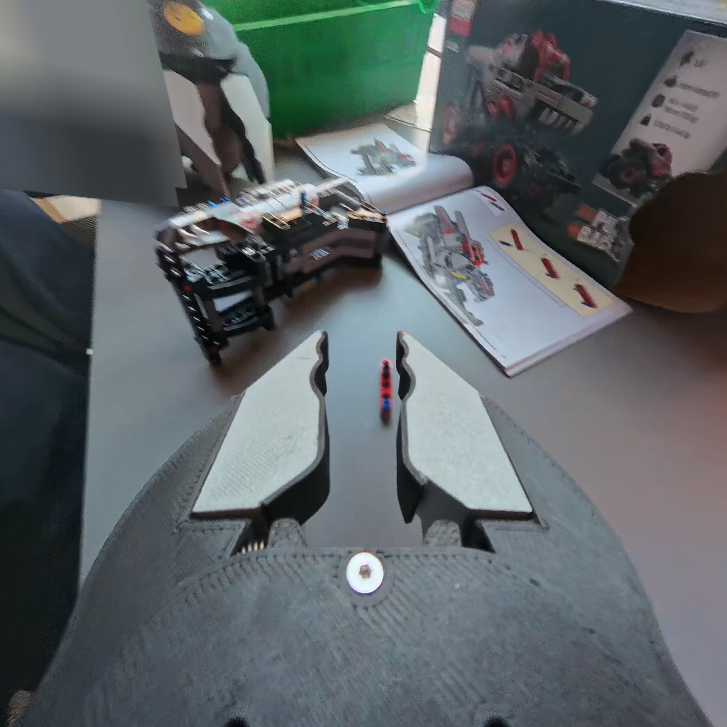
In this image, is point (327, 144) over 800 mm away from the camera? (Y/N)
N
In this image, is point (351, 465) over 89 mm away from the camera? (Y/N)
Y
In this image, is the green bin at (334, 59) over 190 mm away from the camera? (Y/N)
Y
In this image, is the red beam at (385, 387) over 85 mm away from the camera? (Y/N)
Y
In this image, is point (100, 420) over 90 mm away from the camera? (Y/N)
Y
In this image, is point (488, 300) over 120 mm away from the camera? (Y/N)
Y
